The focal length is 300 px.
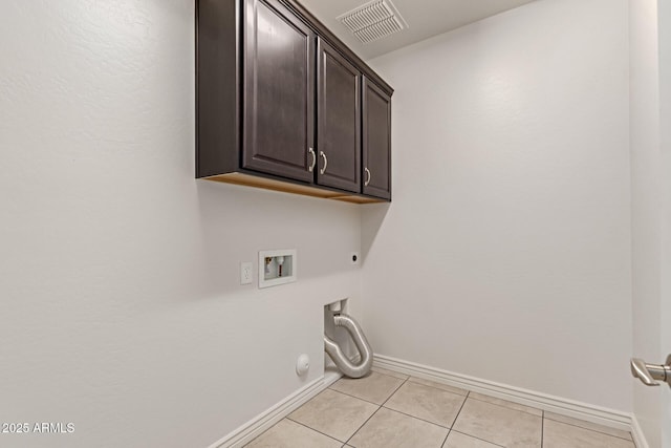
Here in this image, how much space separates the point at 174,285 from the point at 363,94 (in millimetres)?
1635

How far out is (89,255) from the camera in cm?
107

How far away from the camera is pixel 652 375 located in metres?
0.59

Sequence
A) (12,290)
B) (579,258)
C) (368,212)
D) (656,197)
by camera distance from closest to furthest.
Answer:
1. (12,290)
2. (656,197)
3. (579,258)
4. (368,212)

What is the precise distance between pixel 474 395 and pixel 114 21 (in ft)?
9.19

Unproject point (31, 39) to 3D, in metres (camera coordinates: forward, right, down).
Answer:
(0.96, -0.97, -0.59)

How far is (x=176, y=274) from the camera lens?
1.32m

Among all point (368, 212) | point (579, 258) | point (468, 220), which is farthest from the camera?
point (368, 212)

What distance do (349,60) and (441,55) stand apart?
83 cm

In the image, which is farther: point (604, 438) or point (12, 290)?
point (604, 438)

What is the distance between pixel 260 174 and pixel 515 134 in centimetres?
168

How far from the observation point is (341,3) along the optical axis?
1.92 m

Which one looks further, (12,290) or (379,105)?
(379,105)

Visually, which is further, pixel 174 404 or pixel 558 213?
pixel 558 213

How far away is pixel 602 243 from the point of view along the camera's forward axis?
1.72 meters

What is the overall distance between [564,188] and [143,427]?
2.47m

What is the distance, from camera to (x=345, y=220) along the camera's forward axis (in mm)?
2445

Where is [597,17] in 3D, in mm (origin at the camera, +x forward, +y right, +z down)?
(1755, 1531, -1209)

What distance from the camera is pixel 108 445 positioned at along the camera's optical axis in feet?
3.63

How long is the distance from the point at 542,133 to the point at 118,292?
240cm

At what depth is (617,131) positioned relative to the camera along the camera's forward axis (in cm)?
169

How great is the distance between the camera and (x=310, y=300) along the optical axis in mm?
2061

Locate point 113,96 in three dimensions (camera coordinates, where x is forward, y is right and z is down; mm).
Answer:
(1137, -841, -485)
